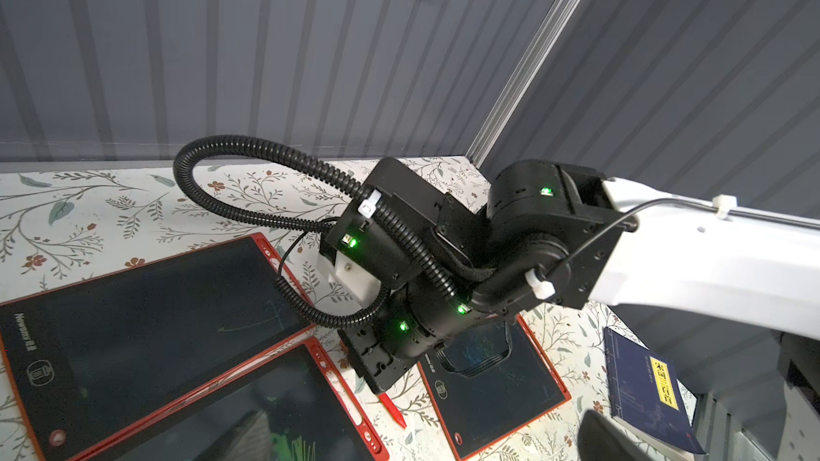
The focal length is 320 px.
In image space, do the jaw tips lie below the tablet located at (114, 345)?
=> Yes.
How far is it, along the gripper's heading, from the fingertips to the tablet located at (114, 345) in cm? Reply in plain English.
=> In the pointing direction, the distance still to close between the jaws and the tablet located at (114, 345) is 14.6 cm.
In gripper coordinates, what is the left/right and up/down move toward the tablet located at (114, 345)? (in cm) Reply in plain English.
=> The in-plane displacement from the gripper axis to the tablet located at (114, 345) amounts to 26.5 cm left and 10.9 cm down.
